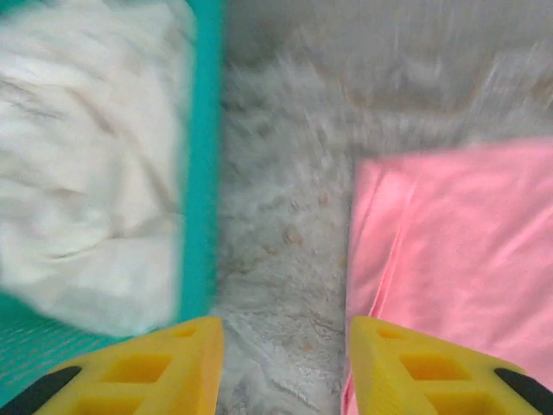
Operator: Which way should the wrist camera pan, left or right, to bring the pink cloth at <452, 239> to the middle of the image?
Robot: right
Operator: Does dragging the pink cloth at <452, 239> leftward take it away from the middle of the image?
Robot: no
